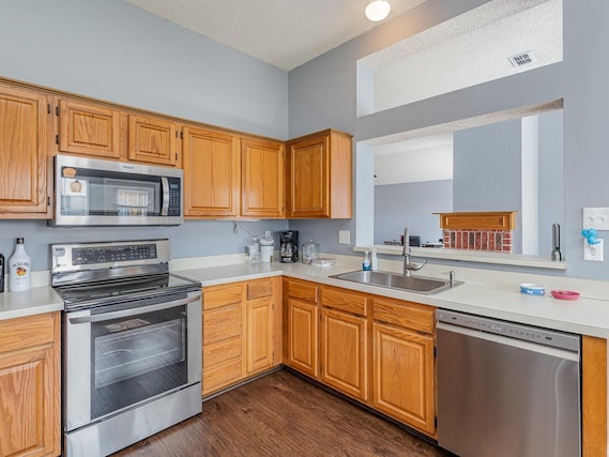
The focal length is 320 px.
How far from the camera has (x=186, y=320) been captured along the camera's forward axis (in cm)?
216

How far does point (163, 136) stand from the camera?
7.77 ft

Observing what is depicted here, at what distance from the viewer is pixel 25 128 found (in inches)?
71.8

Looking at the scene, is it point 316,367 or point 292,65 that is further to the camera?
point 292,65

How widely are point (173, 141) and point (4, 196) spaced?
41.3 inches

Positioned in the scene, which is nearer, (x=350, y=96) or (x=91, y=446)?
(x=91, y=446)

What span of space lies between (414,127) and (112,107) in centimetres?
220

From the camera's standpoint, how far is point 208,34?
2952 millimetres

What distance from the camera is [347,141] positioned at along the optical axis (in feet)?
9.76

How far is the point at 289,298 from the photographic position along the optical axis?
9.07ft

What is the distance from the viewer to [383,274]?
2679 mm

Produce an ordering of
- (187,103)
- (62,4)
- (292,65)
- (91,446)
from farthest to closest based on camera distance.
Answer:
(292,65) → (187,103) → (62,4) → (91,446)

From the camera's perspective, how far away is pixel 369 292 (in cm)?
216

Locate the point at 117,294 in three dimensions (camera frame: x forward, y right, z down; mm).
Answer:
(1875, -1096, 388)

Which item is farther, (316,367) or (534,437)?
(316,367)

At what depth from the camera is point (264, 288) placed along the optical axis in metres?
2.70

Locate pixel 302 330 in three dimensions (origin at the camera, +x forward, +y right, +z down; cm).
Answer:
(266, -2, 84)

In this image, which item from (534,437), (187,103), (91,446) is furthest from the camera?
(187,103)

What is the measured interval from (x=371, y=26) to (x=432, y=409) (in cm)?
295

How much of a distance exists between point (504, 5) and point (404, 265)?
1.91m

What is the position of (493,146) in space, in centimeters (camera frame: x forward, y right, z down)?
(486, 287, -125)

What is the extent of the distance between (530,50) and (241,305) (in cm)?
348

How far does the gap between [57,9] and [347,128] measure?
2355 millimetres
